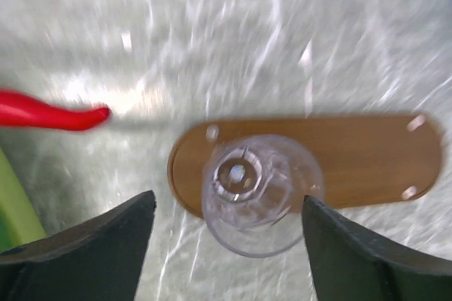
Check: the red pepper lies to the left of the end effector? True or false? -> true
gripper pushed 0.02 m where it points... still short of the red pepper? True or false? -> true
